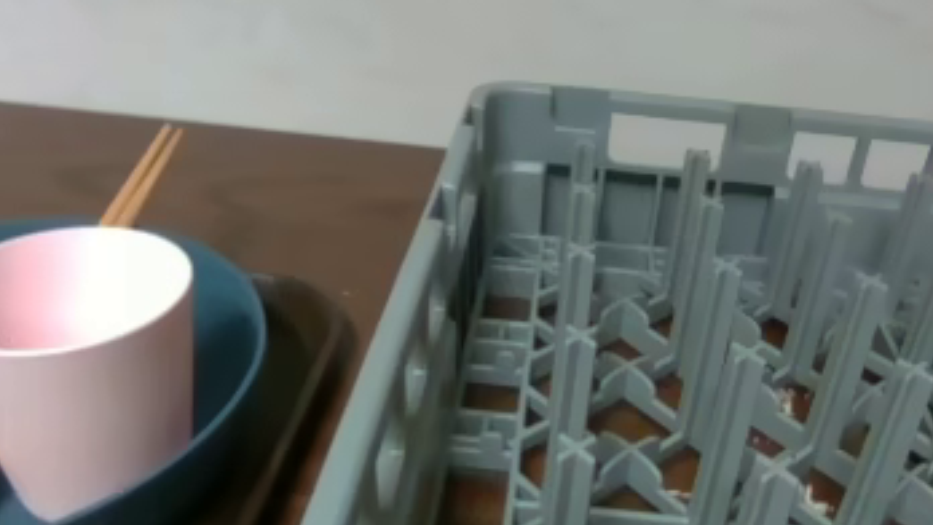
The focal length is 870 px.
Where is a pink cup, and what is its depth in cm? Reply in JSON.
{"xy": [65, 354], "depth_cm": 24.3}
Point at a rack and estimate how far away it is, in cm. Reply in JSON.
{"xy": [821, 451], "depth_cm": 35.2}
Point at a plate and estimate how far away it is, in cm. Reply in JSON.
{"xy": [178, 464], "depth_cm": 27.7}
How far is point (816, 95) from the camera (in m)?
0.563
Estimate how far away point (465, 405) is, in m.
0.369
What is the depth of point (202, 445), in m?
0.283
